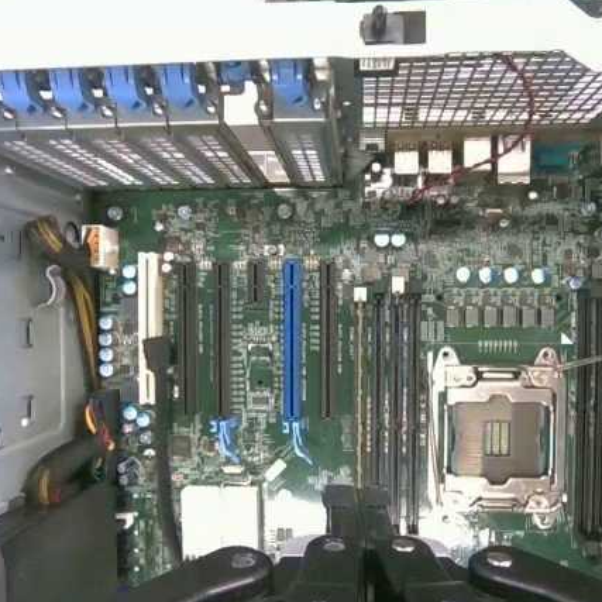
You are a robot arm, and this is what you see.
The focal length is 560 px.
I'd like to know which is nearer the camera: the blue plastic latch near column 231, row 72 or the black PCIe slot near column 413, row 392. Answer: the blue plastic latch
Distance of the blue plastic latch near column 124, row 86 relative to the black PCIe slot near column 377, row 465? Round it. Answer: 0.23m
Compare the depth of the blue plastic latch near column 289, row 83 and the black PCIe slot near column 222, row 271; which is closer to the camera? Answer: the blue plastic latch
